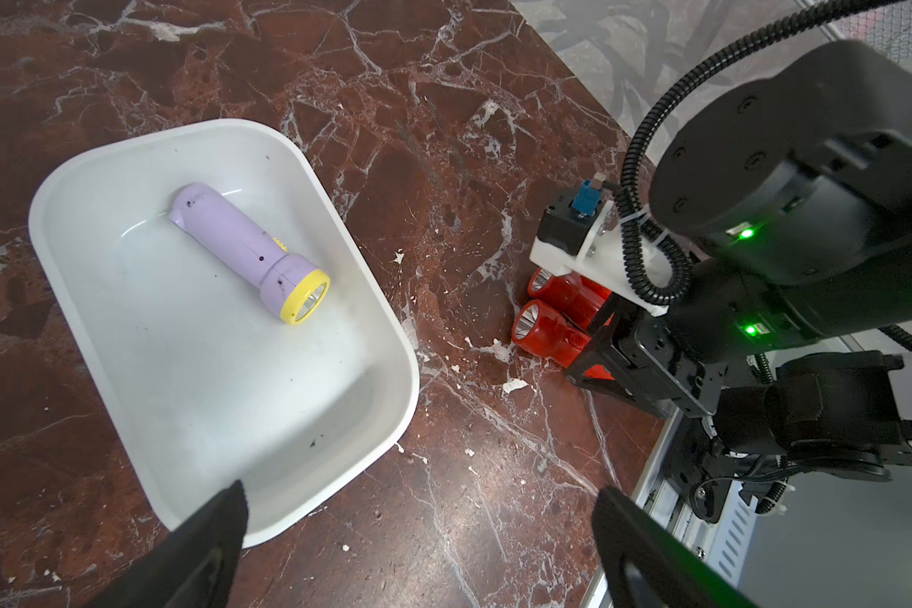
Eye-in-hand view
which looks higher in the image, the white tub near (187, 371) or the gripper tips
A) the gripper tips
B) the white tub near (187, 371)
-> B
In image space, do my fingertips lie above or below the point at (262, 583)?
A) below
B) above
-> B
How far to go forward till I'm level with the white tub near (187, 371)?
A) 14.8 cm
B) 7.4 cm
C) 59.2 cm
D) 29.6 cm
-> A
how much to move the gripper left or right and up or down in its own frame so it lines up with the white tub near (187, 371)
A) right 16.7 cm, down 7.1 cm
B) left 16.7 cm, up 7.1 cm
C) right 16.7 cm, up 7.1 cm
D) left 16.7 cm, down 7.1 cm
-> D
